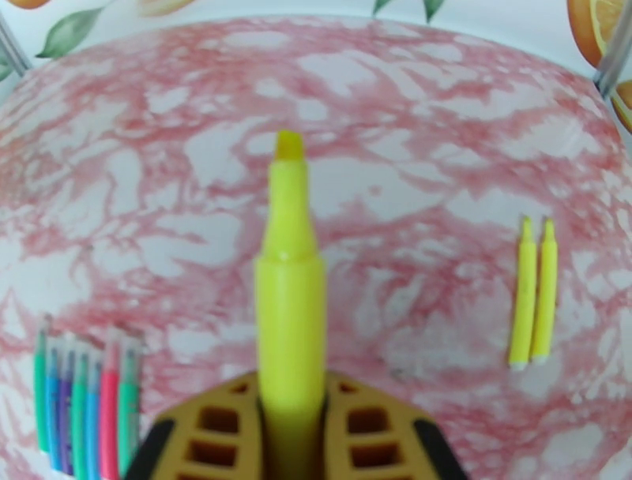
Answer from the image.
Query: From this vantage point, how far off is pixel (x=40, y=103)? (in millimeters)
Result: approx. 374 millimeters
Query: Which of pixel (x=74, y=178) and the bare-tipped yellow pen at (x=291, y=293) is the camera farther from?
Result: pixel (x=74, y=178)
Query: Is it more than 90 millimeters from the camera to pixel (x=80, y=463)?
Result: yes
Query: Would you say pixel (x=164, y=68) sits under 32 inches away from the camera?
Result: yes
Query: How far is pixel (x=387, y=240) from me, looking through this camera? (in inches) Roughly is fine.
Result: approx. 9 inches
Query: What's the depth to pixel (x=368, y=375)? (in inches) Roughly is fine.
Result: approx. 8 inches
